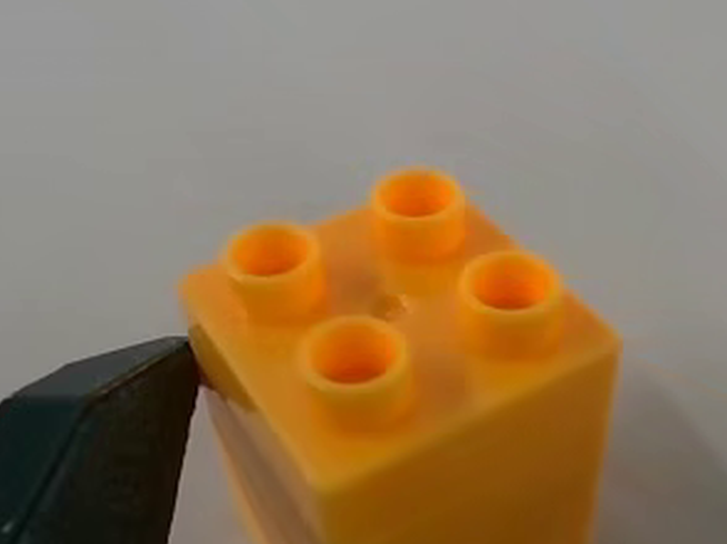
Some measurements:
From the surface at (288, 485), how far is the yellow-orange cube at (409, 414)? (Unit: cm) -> Around 1.4 cm, point to point.
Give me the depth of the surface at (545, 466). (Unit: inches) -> The camera is 3.9 in from the surface at (545, 466).
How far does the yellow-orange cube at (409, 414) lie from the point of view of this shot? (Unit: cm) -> It's about 8.6 cm away.
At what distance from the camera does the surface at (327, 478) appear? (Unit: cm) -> I'd estimate 8.2 cm.
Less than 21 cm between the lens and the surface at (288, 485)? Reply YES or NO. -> YES.
